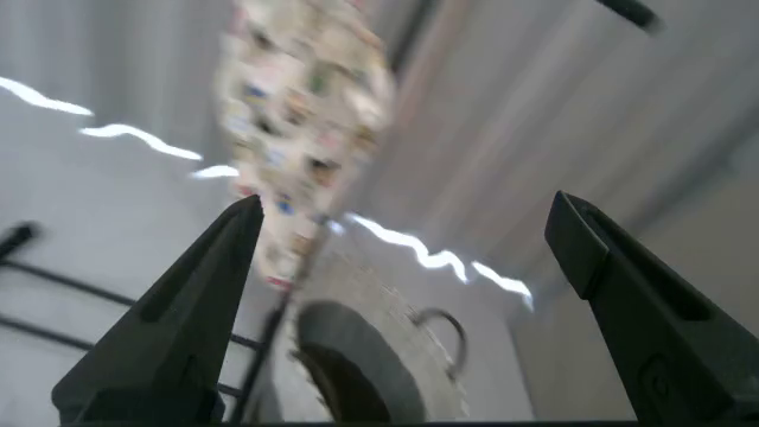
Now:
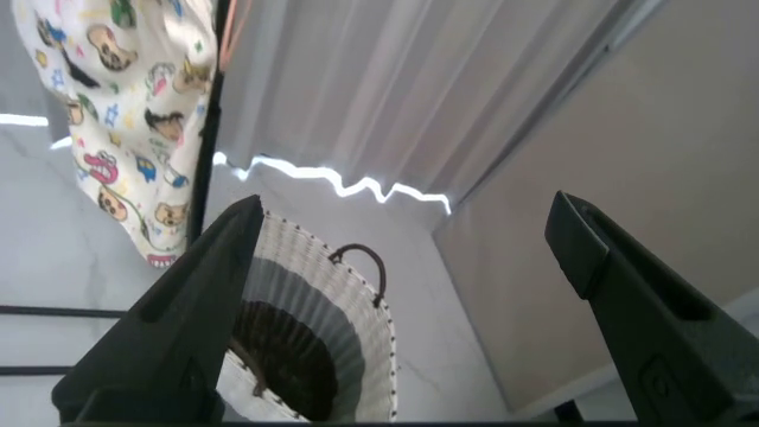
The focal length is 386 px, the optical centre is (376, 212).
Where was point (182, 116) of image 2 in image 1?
[339, 167]
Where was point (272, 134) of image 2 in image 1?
[371, 196]
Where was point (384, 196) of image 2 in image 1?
[465, 274]
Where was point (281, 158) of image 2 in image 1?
[373, 219]
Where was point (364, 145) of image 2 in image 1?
[454, 221]
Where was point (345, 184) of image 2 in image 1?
[429, 255]
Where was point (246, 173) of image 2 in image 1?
[339, 227]
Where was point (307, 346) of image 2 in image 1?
[369, 405]
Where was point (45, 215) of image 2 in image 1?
[175, 230]
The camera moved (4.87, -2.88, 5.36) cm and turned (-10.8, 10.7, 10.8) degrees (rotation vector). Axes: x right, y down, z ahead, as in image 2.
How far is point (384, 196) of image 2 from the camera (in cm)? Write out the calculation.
Same point in image 1: (465, 274)
Lens distortion: small
Without the rotation = (465, 274) rotated by (10.8, -10.7, -10.8) degrees = (394, 190)
Shift in x = 394 − 384 = 10 px
Pixels from centre = 394 − 376 = 18 px
Depth = (focal length × move right − pixels from centre × move ahead) ÷ shift = (386 × 4.87 − 18 × 5.36) ÷ 10 = (1879.82 − 96.48) ÷ 10 = 1783.34 ÷ 10 = 178.3 cm
